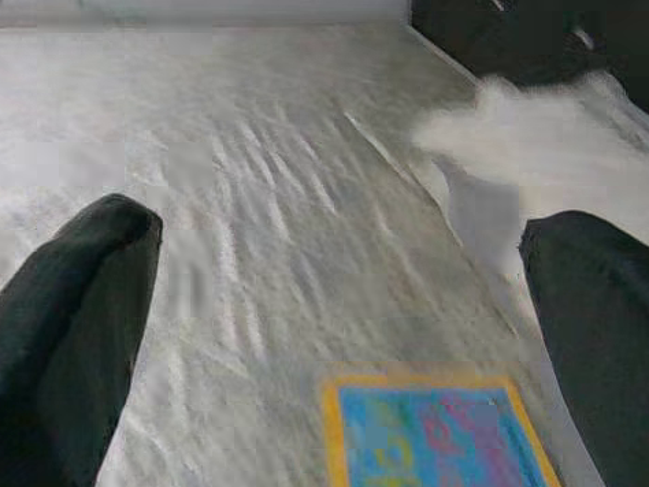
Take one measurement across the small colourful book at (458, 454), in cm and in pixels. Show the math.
Actual span ≈ 18.5 cm
Edges: (327, 454), (546, 454)
Apparent span = 546 - 327 = 219 px
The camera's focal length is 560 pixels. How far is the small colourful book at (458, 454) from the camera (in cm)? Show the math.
Distance = focal length · actual span / apparent span = 560 · 18.5 / 219 = 47.3 cm
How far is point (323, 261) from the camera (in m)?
0.667
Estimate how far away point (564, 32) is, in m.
0.915
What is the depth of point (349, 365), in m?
0.537
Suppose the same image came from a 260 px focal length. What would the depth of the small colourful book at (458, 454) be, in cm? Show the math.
Distance = focal length · actual span / apparent span = 260 · 18.5 / 219 = 22.0 cm
